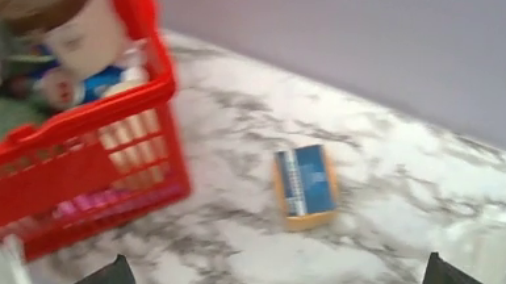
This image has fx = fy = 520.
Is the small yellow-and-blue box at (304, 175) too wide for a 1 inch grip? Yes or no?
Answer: yes
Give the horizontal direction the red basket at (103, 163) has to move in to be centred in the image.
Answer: right
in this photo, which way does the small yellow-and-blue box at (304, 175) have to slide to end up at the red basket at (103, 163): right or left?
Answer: left
